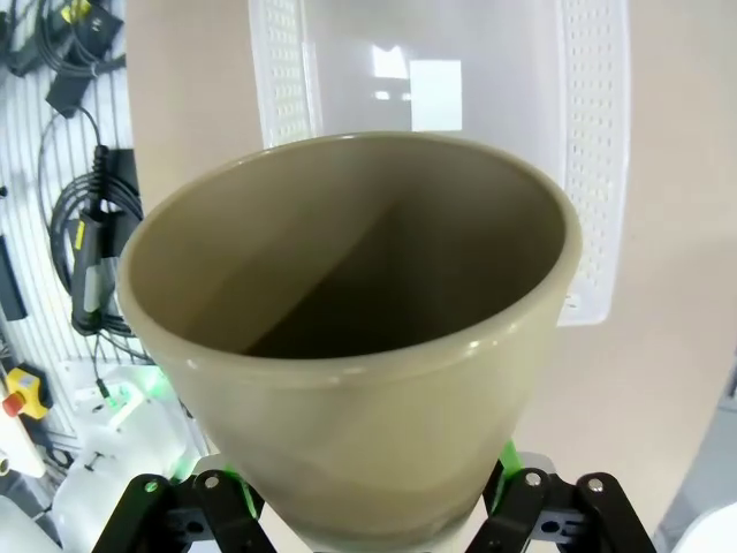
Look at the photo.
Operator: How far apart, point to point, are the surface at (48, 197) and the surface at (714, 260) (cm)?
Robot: 82 centimeters
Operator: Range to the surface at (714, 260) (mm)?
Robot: 300 millimeters
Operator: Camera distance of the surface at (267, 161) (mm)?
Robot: 107 millimeters
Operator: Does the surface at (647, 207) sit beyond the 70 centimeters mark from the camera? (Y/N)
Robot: N
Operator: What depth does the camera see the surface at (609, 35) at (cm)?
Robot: 19 centimeters
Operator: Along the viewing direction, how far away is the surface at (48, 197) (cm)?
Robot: 47 centimeters
